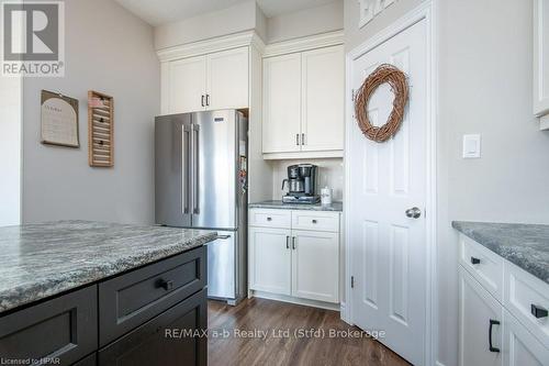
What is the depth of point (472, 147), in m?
1.469
